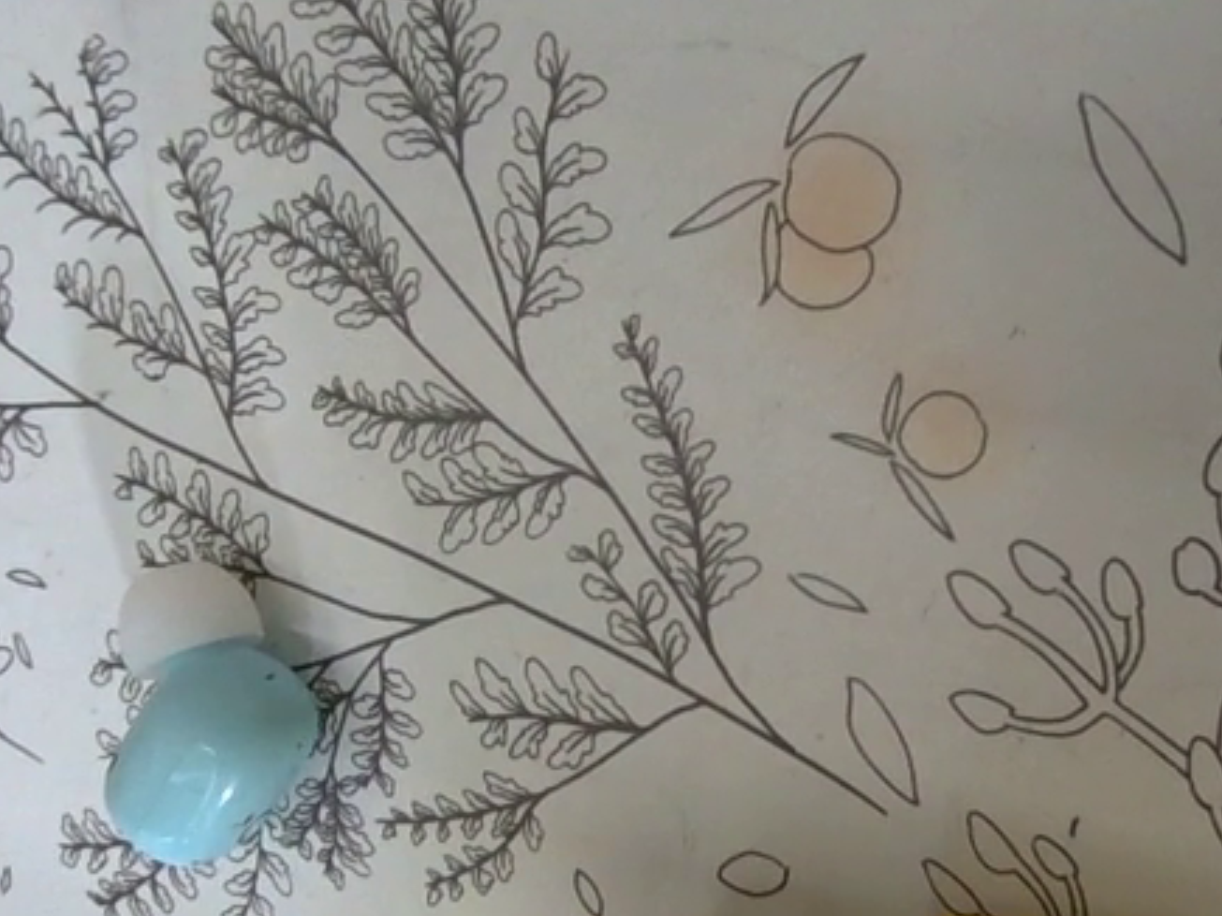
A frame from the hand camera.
Could you check if the tiny pale blue-white plastic earbud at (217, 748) is to the left or right of the bud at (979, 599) in this image?
Options: right | left
left
The bud won't move. To reach it, does the tiny pale blue-white plastic earbud go up or down in the image?
Options: up | down
up
